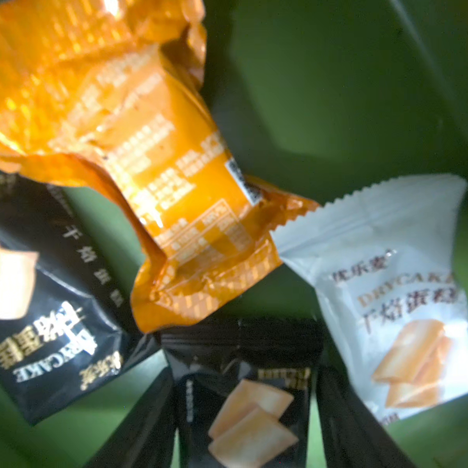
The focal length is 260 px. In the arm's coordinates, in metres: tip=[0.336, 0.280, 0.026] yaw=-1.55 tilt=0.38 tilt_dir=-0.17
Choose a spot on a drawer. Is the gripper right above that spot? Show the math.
Drawer: at (324, 101)
Where the gripper would land: (249, 380)
Gap right in the picture ≈ 0.024 m
Gap up in the picture ≈ 0.091 m
Picture right, in the arm's axes = (cos(yaw), sin(yaw)) = (cos(-1.55), sin(-1.55)) = (0.021, -1.000)
Picture up, in the arm's axes = (-sin(yaw), cos(yaw)) = (1.000, 0.021)
Move = gap right × picture right + gap up × picture up = 0.024 × (0.021, -1.000) + 0.091 × (1.000, 0.021) = (0.092, -0.022) m
New position = tip + move = (0.336, 0.280) + (0.092, -0.022) = (0.428, 0.258) m
Length of the move = √(0.092² + (-0.022)²) = 0.095 m
Lined up (within 0.02 m)? 0.095 ≥ 0.02, so no
